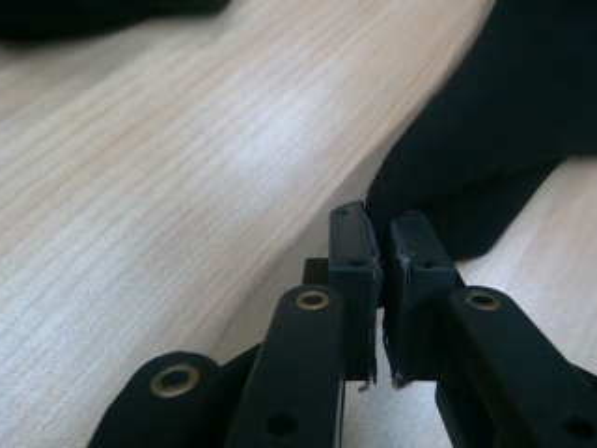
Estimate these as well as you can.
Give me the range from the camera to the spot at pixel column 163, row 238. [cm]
12.2 centimetres.
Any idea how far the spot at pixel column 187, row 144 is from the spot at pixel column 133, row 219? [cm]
3.0 centimetres.
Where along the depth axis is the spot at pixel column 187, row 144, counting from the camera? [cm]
13.5 centimetres.
